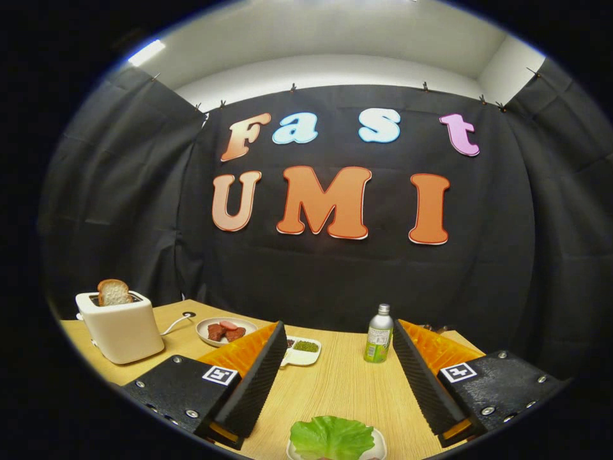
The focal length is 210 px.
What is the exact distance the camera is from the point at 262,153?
962 millimetres

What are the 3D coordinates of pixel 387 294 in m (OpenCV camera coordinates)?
(0.295, 0.277, 0.700)

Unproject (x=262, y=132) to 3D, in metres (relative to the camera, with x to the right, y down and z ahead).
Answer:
(-0.256, -0.588, 0.990)

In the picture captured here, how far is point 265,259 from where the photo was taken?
87.9 centimetres

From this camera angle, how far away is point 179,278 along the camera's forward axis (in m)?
1.036

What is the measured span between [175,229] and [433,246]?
1.313 meters

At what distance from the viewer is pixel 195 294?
1042 millimetres

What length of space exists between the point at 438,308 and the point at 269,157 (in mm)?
1053

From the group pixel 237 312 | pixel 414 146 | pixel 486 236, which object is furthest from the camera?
pixel 237 312

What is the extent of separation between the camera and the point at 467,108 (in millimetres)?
653

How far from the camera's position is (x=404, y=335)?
0.333 ft

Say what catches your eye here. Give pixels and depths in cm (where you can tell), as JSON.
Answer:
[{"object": "silver bottle", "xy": [379, 334], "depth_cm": 40.0}, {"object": "wooden table", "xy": [341, 383], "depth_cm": 32.8}, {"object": "white plate", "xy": [379, 445]}, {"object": "round plate", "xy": [204, 324], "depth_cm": 56.6}, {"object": "green leaf", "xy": [332, 437]}, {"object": "white toaster", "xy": [121, 328]}]

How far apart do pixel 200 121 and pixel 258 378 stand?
1.685 metres

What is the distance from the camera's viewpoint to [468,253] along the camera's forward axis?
62.0 cm

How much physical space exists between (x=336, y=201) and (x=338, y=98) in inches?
26.02

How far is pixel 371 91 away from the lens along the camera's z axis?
827 mm

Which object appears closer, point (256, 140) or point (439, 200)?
point (439, 200)
